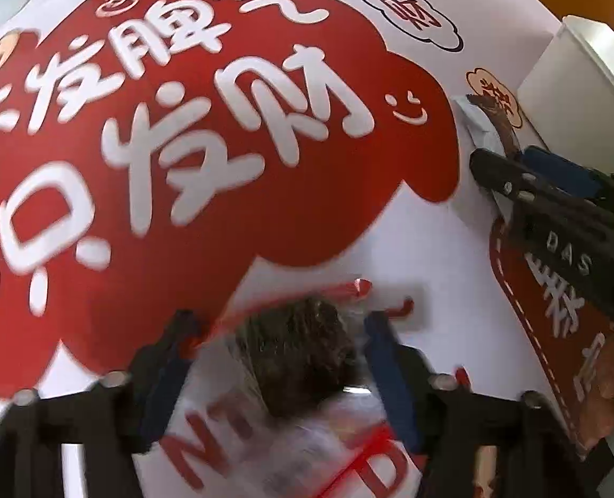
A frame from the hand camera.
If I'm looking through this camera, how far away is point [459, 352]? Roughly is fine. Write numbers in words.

Fourteen centimetres

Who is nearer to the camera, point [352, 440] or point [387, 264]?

Point [352, 440]

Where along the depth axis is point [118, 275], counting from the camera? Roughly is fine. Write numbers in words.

Twelve centimetres

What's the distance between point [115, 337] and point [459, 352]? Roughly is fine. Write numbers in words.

Fifteen centimetres

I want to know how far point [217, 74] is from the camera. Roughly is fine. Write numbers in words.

Sixteen centimetres

